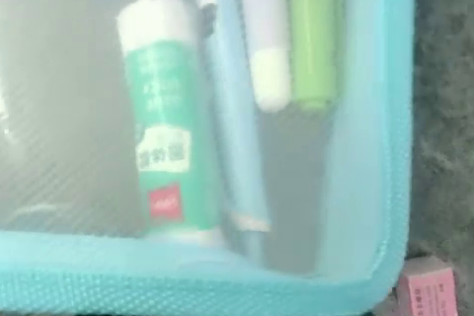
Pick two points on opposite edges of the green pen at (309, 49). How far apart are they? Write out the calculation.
Actual span ≈ 1.5 cm
Edges: (291, 49), (337, 49)
Span in pixels = 337 - 291 = 46 px
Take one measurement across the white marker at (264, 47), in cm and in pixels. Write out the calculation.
Actual span ≈ 1.4 cm
Edges: (247, 50), (290, 45)
Span in pixels = sqrt((290 - 247)^2 + (50 - 45)^2) = 43 px
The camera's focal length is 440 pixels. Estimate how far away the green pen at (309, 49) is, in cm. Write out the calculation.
Depth = focal length * actual span / span in pixels = 440 * 1.5 / 46 = 14.3 cm
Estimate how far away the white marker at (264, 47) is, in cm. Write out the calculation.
Depth = focal length * actual span / span in pixels = 440 * 1.4 / 43 = 14.3 cm
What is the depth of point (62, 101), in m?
0.145
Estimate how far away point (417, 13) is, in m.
0.154
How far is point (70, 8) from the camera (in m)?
0.145
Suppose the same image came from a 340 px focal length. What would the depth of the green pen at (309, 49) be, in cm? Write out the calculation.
Depth = focal length * actual span / span in pixels = 340 * 1.5 / 46 = 11.1 cm
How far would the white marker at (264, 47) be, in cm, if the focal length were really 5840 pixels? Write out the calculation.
Depth = focal length * actual span / span in pixels = 5840 * 1.4 / 43 = 190.1 cm
